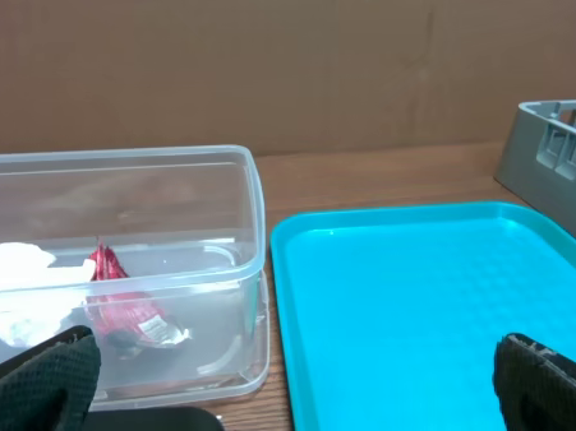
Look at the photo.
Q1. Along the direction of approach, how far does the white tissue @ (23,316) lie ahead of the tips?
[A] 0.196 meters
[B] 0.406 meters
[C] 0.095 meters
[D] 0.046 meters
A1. [C] 0.095 meters

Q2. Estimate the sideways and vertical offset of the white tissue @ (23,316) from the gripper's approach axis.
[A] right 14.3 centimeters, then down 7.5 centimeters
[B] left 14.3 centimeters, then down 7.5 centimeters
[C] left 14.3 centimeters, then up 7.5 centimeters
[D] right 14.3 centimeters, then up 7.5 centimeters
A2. [B] left 14.3 centimeters, then down 7.5 centimeters

